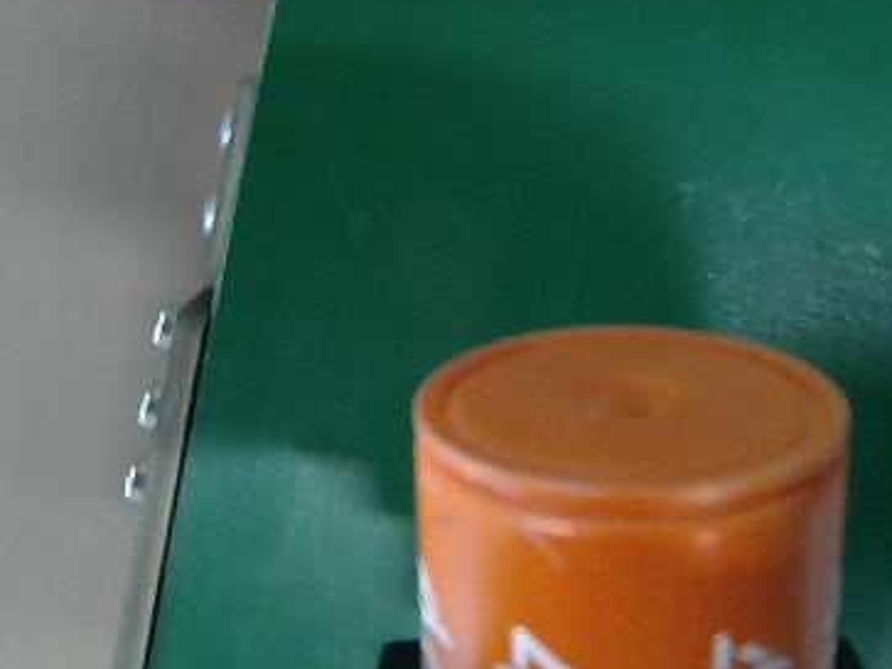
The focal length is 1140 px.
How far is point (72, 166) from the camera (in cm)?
25.3
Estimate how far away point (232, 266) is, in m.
0.186
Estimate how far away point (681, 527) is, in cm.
11.4
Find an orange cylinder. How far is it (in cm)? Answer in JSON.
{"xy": [632, 488], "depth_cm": 11.4}
